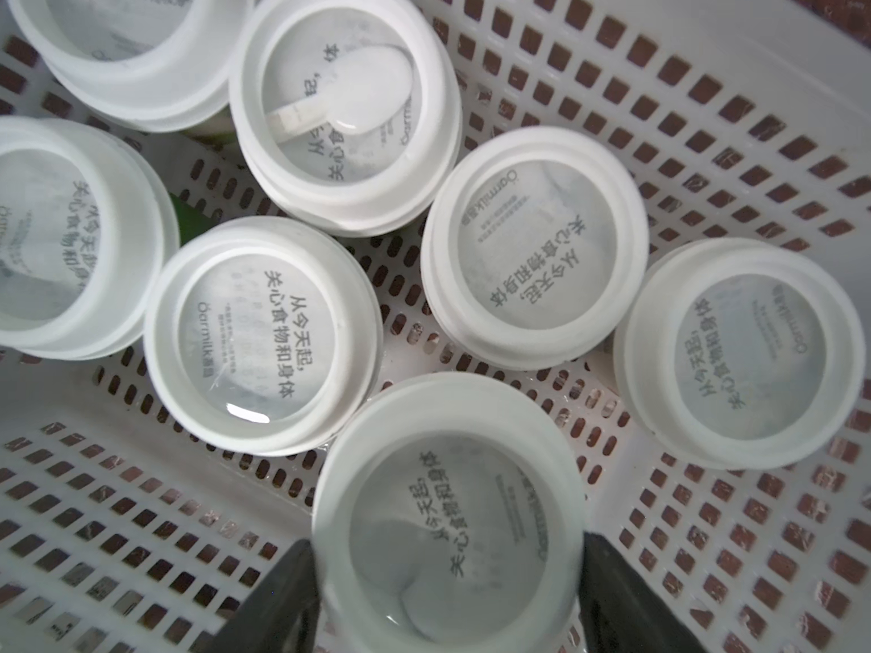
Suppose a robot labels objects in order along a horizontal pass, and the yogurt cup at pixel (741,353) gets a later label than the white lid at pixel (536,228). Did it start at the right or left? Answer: left
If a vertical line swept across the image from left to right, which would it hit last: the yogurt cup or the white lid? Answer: the yogurt cup
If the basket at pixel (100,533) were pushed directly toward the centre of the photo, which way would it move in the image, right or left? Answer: right
